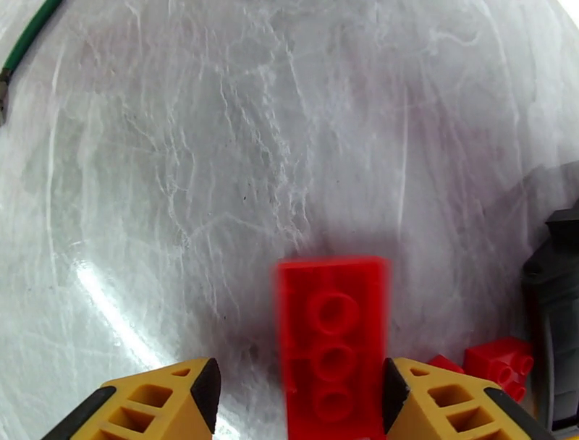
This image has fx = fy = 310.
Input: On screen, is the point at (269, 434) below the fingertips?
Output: yes
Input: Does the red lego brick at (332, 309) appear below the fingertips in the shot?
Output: no
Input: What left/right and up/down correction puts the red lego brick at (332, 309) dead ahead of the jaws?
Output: right: 0.3 inches, up: 0.9 inches
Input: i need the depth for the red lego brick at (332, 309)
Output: ~3.3 inches
